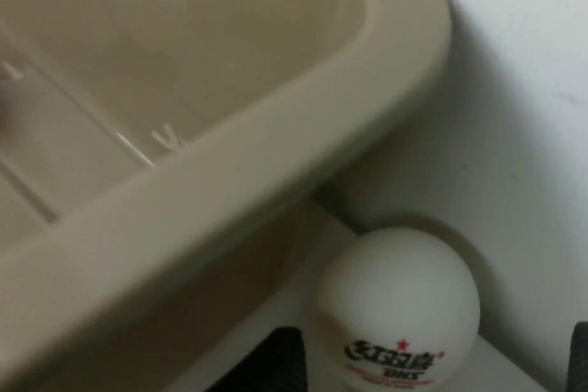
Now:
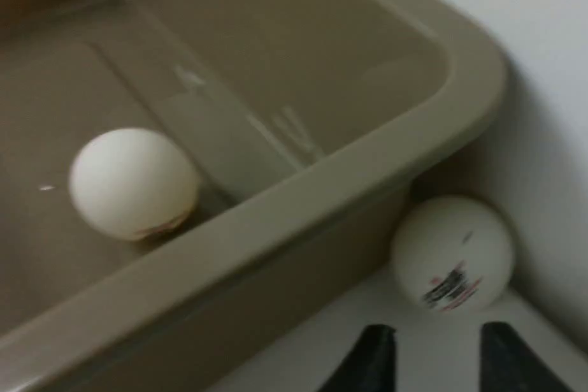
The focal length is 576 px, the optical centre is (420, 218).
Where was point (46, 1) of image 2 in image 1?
out of view
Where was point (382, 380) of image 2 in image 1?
on the gripper
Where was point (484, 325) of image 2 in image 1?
on the gripper
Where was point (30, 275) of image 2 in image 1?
out of view
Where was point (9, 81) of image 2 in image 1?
out of view
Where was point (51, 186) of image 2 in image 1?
out of view
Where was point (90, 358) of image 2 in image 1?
on the gripper
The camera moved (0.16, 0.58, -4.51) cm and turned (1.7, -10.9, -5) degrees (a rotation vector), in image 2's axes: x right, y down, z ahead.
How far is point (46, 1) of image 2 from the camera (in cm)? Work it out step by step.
Same point in image 1: out of view, so can't triangulate
Depth ~ 30.7 cm
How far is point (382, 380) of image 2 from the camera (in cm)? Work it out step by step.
Same point in image 1: it moves with the camera, so can't triangulate
Depth ~ 9.2 cm
